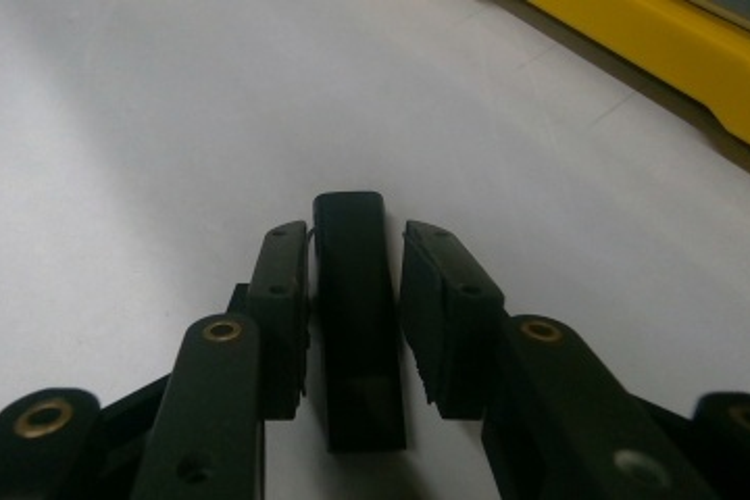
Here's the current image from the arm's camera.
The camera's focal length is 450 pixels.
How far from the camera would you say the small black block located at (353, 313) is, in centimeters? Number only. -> 9.2
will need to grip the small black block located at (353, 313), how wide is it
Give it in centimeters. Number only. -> 1.5
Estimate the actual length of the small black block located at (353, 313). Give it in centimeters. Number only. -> 5.6
